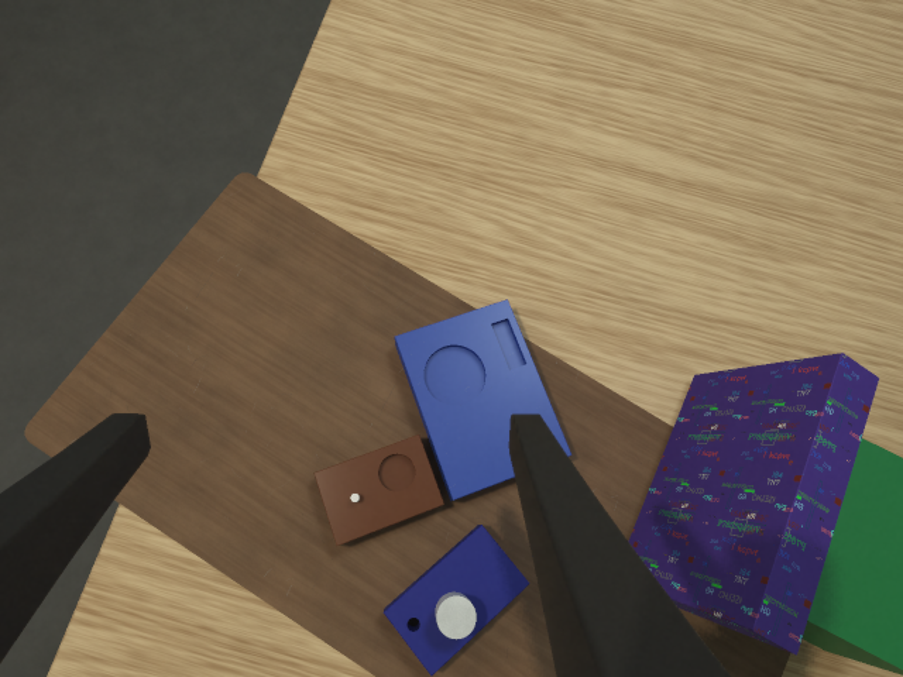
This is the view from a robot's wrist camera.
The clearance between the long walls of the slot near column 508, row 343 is 0.5 inches.
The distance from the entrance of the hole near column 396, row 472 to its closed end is 0.2 inches.
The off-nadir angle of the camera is 17 degrees.
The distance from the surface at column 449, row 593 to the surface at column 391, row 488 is 3.0 inches.
